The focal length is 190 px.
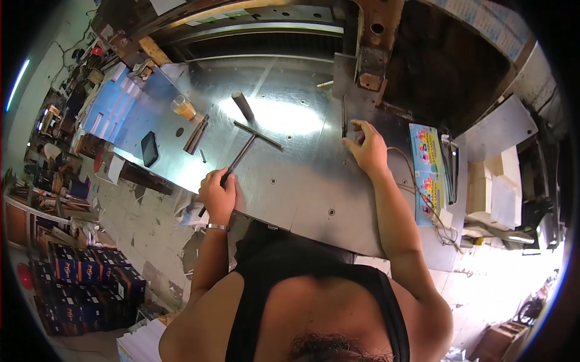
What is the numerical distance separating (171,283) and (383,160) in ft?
5.598

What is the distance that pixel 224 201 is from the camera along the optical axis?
17.94 inches

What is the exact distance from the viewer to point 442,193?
0.393 metres

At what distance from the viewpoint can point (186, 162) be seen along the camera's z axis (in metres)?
0.563

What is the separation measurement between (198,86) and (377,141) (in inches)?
27.70

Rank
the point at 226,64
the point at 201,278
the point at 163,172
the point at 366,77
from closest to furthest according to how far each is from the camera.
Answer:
the point at 366,77 → the point at 201,278 → the point at 163,172 → the point at 226,64

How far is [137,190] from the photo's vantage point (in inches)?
56.41

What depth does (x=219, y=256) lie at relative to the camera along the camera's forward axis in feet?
1.360

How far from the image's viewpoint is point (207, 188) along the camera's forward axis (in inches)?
18.42

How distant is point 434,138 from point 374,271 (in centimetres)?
45.8

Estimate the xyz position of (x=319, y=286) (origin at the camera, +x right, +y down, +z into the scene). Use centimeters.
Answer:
(4.3, 13.1, 20.4)

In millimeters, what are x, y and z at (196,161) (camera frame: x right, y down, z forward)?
(-287, -64, 557)

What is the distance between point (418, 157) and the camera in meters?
0.431

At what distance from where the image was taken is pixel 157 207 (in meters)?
1.375

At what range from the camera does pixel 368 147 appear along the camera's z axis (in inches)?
15.92

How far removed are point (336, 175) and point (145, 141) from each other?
2.484 feet

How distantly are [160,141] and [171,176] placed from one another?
0.189 meters

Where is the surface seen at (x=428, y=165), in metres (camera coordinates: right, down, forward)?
(0.410, -0.044, 0.417)

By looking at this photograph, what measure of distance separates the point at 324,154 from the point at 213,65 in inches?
24.73

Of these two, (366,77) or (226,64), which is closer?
(366,77)

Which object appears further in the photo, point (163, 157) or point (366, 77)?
point (163, 157)

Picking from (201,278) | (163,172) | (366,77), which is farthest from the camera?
(163,172)
